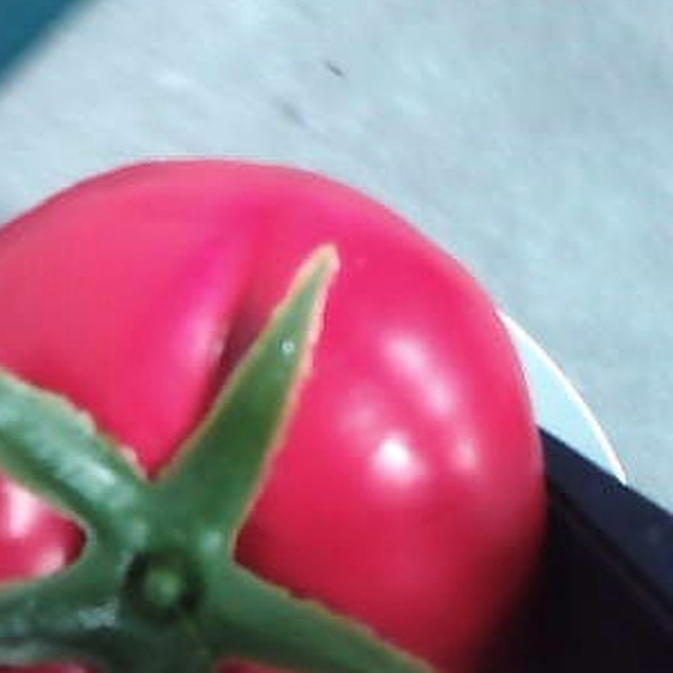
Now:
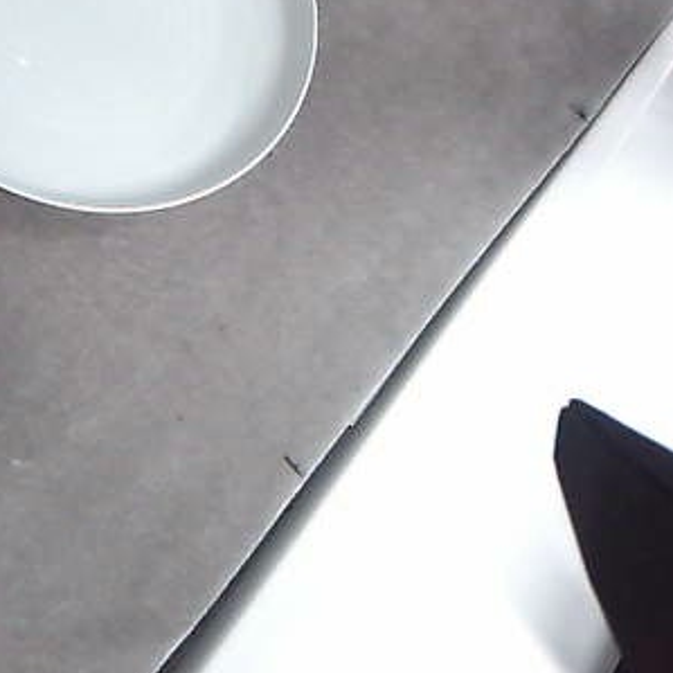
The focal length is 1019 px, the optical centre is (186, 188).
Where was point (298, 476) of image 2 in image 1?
out of view
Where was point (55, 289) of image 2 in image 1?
out of view
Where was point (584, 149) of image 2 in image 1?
out of view
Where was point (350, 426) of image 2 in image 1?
out of view
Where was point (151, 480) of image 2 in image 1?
out of view
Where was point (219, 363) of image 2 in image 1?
out of view
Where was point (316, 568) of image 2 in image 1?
out of view
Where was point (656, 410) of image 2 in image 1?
out of view
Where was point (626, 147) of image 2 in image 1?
out of view
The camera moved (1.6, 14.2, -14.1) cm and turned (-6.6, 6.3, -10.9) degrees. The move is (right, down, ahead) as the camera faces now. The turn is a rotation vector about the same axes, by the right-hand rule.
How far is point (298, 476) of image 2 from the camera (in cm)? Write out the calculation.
Same point in image 1: out of view, so can't triangulate
Estimated depth ≈ 37.6 cm
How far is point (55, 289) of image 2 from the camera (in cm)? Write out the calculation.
Same point in image 1: out of view, so can't triangulate
Estimated depth ≈ 37.0 cm
